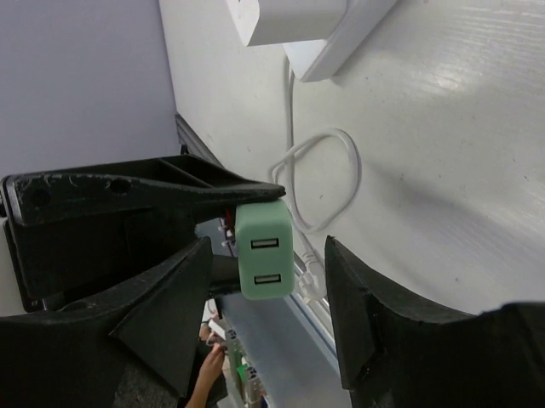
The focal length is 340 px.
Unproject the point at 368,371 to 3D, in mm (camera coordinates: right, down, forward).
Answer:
(20, 38, 74)

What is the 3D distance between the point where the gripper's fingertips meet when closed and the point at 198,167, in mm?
88

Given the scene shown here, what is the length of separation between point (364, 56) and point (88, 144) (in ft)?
2.249

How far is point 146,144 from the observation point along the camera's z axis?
30.96 inches

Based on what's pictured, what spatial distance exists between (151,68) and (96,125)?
168 millimetres

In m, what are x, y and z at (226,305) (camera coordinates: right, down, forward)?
(-0.146, 0.289, 0.932)

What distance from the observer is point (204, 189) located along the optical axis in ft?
0.559

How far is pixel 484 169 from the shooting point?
6.87 inches

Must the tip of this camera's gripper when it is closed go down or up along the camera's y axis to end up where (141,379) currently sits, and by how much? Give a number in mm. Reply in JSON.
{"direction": "down", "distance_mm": 22}

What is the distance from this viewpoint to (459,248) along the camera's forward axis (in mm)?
203

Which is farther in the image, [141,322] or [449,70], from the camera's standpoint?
[449,70]

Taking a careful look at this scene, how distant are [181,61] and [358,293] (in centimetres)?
65.1

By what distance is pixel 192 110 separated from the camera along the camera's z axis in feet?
2.167

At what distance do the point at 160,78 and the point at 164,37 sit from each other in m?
0.084

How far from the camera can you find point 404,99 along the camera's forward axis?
0.207m

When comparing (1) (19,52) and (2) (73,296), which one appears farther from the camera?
(1) (19,52)

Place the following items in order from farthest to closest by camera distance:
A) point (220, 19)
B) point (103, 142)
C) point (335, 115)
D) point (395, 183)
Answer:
point (103, 142) > point (220, 19) > point (335, 115) > point (395, 183)

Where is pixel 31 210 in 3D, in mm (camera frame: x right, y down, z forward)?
(-108, 4, 145)

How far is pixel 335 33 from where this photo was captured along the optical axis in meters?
0.202

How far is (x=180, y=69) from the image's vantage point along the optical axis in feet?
2.141

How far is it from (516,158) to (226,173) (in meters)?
0.152

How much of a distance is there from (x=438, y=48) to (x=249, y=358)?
86.0 centimetres

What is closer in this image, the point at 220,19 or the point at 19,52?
the point at 220,19

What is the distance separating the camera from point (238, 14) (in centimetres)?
18.3

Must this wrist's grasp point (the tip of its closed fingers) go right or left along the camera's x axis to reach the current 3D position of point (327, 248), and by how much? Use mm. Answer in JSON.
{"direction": "right", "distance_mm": 25}

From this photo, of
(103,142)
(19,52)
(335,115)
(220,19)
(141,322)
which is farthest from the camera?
(103,142)

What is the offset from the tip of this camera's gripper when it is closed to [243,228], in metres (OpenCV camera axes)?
(-0.011, -0.007, 0.003)
